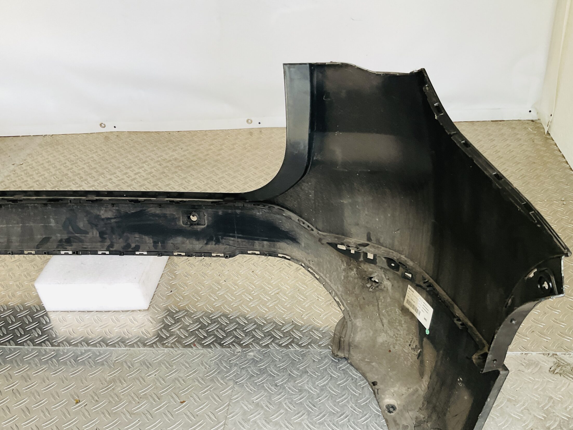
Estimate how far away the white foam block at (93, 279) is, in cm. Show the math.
Endpoints: (35, 283), (158, 283)
True span: about 31.0 cm
Span in pixels = 158 - 35 = 123 px
Focal length: about 560 px
Depth = focal length * true span / span in pixels = 560 * 31.0 / 123 = 141.1 cm
